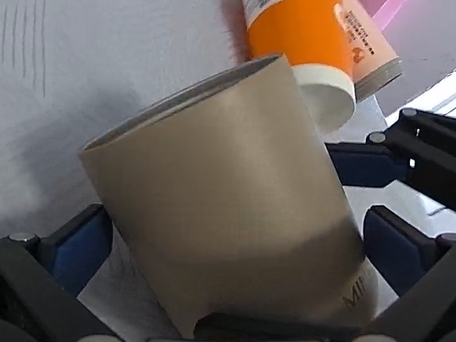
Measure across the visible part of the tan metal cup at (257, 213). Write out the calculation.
Actual size ≈ 6.3 cm
Edge pixels: (139, 263), (338, 179)
Apparent size = sqrt((338 - 139)^2 + (263 - 179)^2) = 216 px
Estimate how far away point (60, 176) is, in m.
0.172
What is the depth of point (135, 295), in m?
0.164
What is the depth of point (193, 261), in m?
0.122
